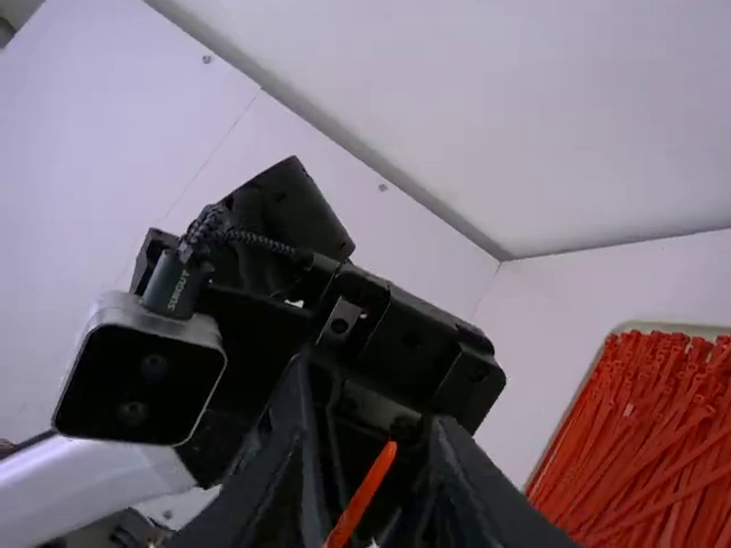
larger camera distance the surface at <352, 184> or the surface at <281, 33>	The surface at <352, 184>
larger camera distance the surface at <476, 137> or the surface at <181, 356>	The surface at <476, 137>
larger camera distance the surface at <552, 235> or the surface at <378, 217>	The surface at <378, 217>
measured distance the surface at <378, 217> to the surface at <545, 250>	13.0 inches
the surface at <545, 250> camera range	33.4 inches
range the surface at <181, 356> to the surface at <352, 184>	31.6 inches
